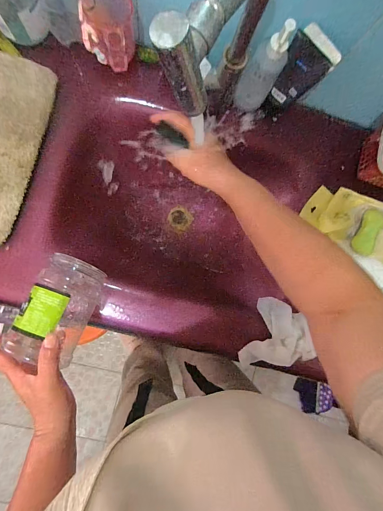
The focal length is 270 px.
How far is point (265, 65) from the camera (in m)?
0.405
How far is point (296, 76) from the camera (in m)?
0.440
